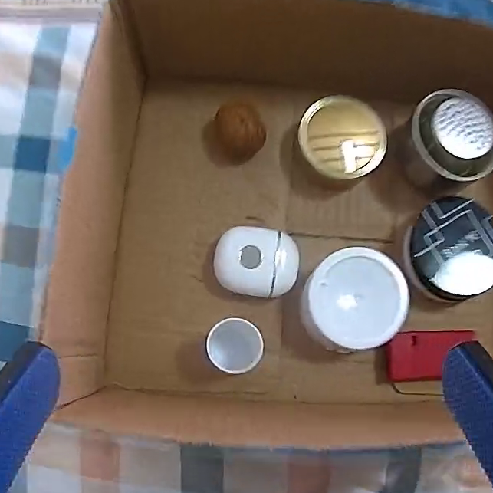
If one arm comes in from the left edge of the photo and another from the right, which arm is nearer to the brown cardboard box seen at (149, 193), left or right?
left
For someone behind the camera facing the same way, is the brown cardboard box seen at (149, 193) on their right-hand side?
no
